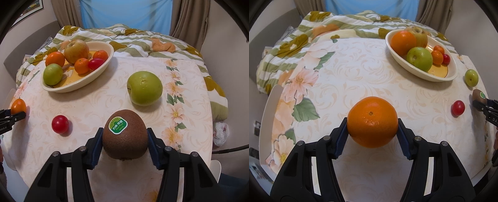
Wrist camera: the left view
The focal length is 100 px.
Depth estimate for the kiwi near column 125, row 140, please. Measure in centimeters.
Approx. 8.7 cm

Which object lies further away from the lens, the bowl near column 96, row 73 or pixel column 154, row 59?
Pixel column 154, row 59

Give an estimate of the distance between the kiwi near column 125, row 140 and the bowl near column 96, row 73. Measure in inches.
Approx. 5.0 in

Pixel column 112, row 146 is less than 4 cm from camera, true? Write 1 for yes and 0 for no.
0

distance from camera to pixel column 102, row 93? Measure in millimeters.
Approx. 173 mm

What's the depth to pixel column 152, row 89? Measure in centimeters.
Approx. 12.3 cm

